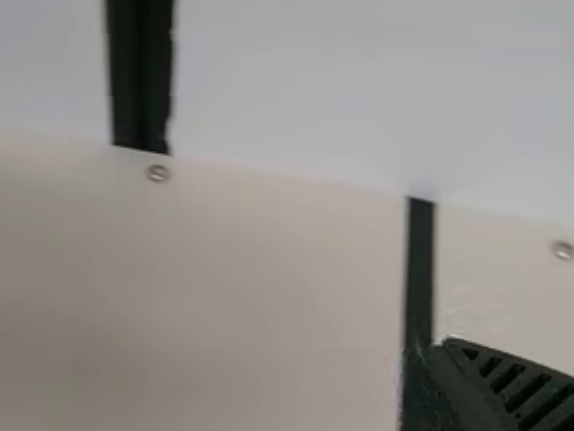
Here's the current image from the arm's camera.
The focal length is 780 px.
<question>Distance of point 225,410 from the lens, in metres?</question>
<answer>Around 0.391 m</answer>
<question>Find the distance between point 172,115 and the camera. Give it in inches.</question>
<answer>Around 19.1 in</answer>
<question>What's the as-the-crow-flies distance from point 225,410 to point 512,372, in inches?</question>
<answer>Around 11.9 in</answer>
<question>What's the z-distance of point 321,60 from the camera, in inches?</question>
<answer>Around 17.5 in</answer>
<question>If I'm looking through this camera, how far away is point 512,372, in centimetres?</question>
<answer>Around 10.6 cm</answer>
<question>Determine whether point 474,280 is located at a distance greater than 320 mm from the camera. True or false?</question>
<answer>True</answer>
